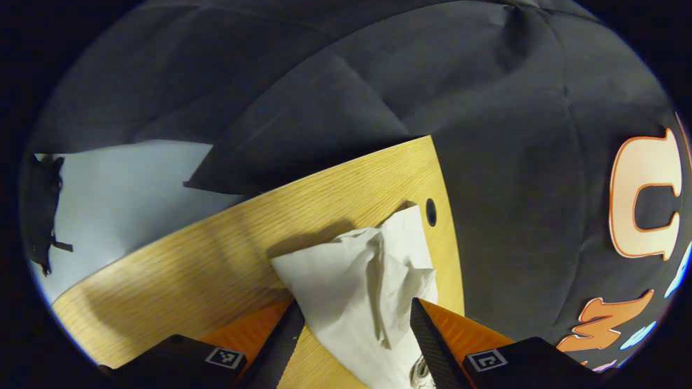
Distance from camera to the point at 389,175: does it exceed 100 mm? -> yep
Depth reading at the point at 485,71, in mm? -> 281
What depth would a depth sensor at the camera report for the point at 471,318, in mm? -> 574
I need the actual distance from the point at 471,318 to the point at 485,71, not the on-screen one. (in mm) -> 813
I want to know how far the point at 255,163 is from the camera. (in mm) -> 503
